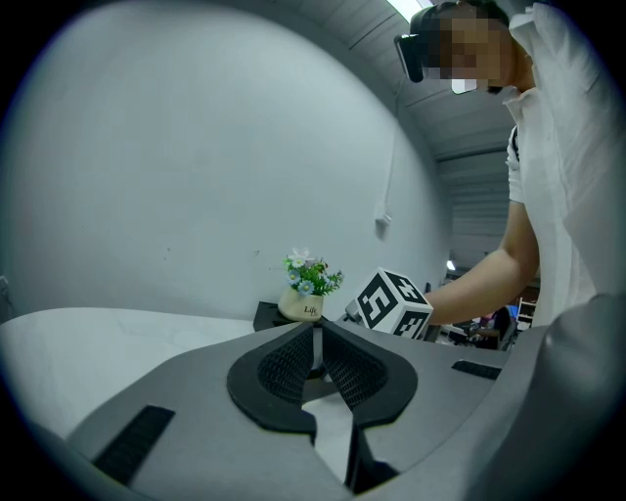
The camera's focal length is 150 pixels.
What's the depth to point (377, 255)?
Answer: 0.746 m.
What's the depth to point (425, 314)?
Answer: 0.144 m.
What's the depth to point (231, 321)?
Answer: 0.384 m.
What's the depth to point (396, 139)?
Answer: 0.804 m.
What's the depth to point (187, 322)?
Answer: 0.285 m.
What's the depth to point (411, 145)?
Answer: 0.937 m.
